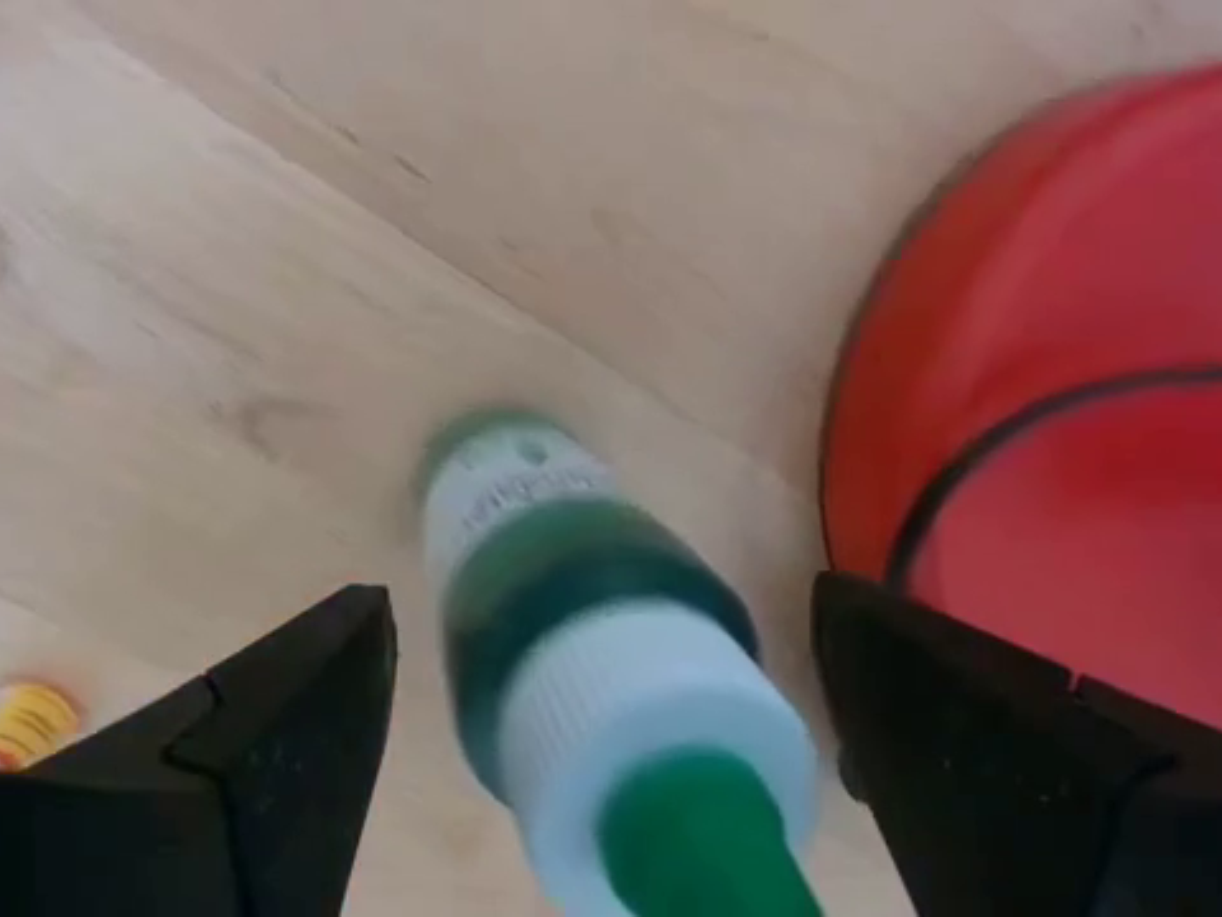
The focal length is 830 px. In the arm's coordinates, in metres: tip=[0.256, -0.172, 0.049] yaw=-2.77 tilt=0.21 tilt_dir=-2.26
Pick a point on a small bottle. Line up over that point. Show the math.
Small bottle: at (635, 734)
Where the gripper would land: (605, 601)
Error right in the picture: about -0.009 m (measured in the arm's xy plane; from this camera angle, the point appears right of the landing spot)
Error up in the picture: about 0.005 m (measured in the arm's xy plane; from this camera angle, the point appears below the landing spot)
Picture right, in the arm's axes = (cos(yaw), sin(yaw)) = (cos(-2.77), sin(-2.77)) = (-0.932, -0.363)
Picture up, in the arm's axes = (-sin(yaw), cos(yaw)) = (0.363, -0.932)
Move = error right * picture right + error up * picture up = -0.009 * (-0.932, -0.363) + 0.005 * (0.363, -0.932) = (0.010, -0.001) m
New position = tip + move = (0.256, -0.172) + (0.010, -0.001) = (0.266, -0.173) m
Length of the move = sqrt(0.010^2 + (-0.001)^2) = 0.010 m
Lined up before moving (within 0.02 m)? 0.010 < 0.02, so yes
